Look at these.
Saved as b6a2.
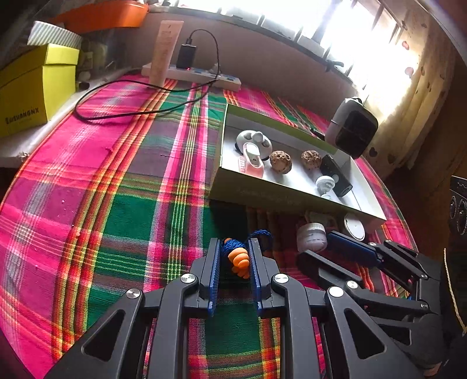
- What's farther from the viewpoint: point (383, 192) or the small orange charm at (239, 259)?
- point (383, 192)
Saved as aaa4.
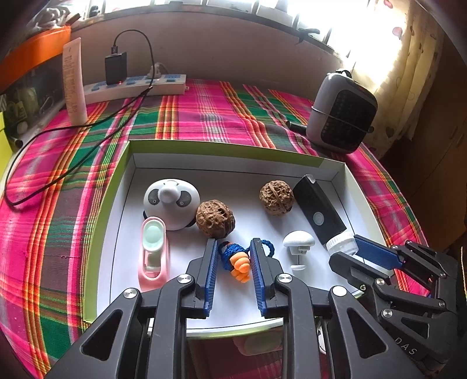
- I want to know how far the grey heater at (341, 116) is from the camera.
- 21.9 cm
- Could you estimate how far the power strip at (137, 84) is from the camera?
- 25.6 cm
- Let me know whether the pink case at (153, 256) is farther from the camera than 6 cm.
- yep
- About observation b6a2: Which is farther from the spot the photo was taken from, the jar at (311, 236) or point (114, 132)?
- point (114, 132)
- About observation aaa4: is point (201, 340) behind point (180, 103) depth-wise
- nope
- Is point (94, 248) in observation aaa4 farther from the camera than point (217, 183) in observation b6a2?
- nope
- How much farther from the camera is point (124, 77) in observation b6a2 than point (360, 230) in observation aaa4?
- 13.8 cm
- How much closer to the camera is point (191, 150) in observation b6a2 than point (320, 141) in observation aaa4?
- 6.7 cm
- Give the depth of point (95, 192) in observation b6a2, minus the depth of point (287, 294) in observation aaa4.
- 4.9 cm
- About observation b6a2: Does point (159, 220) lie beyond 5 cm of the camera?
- yep
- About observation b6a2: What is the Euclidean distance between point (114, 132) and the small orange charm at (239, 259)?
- 19.6 cm
